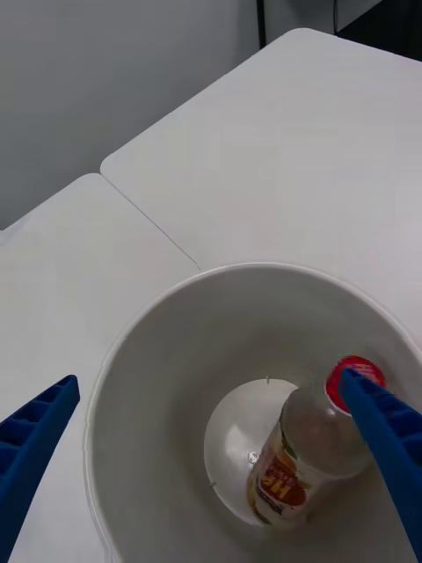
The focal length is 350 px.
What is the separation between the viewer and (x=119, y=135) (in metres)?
0.945

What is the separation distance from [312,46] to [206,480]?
876 mm

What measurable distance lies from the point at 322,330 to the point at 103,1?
88.3cm

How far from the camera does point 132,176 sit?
0.663 meters

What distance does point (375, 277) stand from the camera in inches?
18.36

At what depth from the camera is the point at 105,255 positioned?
1.897ft

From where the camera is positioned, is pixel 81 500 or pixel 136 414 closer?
pixel 136 414

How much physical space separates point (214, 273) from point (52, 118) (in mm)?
785

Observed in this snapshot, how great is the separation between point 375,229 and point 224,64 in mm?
833

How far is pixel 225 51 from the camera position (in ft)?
3.366

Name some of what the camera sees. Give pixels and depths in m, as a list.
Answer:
- plastic bottle (303, 449): 0.220 m

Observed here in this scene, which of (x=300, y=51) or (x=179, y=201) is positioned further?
(x=300, y=51)

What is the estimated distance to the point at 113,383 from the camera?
24.0cm

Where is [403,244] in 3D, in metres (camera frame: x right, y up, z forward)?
(0.274, 0.055, 0.480)

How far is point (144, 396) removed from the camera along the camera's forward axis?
27.6 centimetres

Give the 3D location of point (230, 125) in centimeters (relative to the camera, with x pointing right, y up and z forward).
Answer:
(4.7, 31.6, 68.3)

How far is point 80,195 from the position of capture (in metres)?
0.664

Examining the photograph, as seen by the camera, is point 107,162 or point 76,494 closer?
point 76,494
